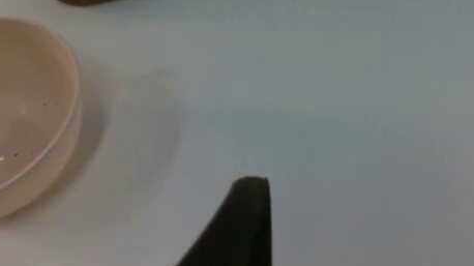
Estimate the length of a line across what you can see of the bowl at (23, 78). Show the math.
Physical size ≈ 12.8 cm
Opposite edges: (24, 21), (24, 205)
Size in the image = 205 - 21 = 184 px
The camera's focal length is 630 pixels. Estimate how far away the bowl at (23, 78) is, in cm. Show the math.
Depth = focal length · physical size / size in the image = 630 · 12.8 / 184 = 43.8 cm
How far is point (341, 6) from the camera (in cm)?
53.0
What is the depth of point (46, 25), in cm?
53.0
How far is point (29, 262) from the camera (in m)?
0.398
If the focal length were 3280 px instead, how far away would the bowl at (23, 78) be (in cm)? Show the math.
Depth = focal length · physical size / size in the image = 3280 · 12.8 / 184 = 228.2 cm
